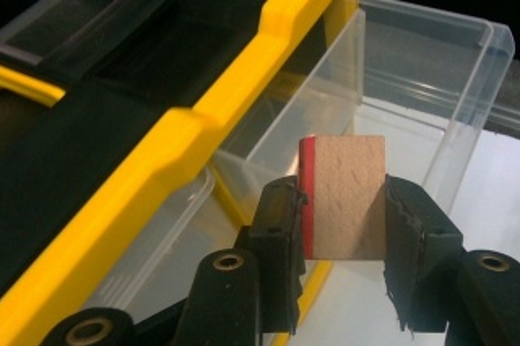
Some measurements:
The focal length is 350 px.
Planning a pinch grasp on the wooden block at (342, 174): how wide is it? 2.0 cm
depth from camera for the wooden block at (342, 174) 9.0 cm
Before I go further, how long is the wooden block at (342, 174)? 3.2 cm
